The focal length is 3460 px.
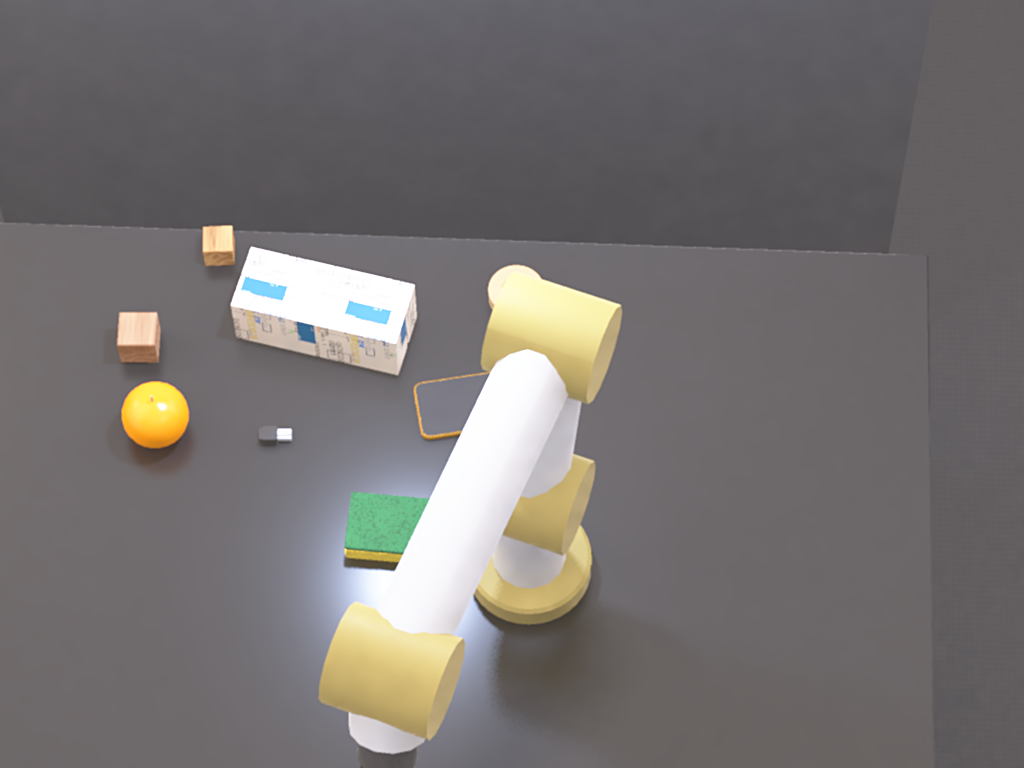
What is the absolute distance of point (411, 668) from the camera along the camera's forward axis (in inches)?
128.37

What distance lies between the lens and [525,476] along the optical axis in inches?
132.29

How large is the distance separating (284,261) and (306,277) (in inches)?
1.27

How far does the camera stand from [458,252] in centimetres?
392.9

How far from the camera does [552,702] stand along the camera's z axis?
3.67 meters

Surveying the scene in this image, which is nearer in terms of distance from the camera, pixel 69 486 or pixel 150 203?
pixel 69 486

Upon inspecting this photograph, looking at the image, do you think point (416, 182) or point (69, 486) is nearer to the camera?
point (69, 486)

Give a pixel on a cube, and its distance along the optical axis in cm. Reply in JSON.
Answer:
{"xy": [138, 337], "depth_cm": 383.4}

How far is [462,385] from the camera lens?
3.84 m

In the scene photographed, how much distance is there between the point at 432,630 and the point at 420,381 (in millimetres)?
609

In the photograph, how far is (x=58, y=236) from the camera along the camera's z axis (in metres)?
3.94

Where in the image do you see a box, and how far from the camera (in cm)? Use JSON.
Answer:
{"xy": [324, 311], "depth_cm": 380.9}

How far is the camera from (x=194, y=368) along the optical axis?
386.3 cm

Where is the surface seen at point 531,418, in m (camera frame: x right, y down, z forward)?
(0.019, 0.033, 3.355)

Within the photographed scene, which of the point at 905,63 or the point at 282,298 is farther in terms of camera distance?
the point at 905,63

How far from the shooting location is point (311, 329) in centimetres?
381.4

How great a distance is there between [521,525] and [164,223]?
4.121ft

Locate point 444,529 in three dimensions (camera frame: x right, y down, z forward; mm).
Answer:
(-65, 139, 3316)

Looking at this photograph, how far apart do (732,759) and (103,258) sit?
0.93 metres
